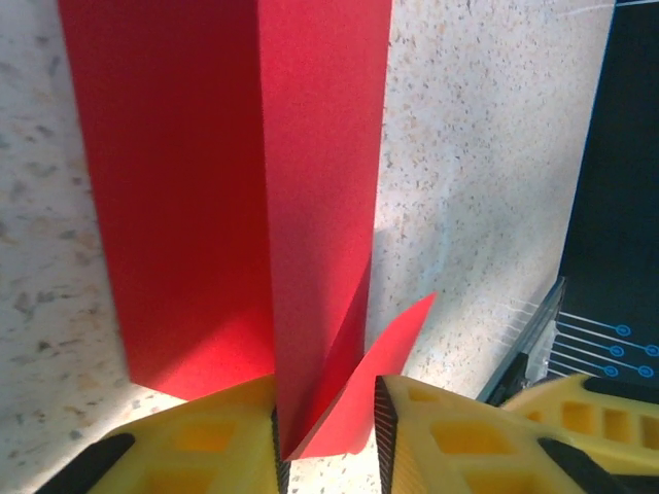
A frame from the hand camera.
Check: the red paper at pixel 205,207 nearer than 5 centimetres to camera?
Nope.
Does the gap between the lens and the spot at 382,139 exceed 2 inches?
Yep.
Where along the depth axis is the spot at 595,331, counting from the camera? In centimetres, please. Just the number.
61.6
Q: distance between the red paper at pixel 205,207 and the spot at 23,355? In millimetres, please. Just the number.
45
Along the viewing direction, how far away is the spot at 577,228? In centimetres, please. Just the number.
59.3
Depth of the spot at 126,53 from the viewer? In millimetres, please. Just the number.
63
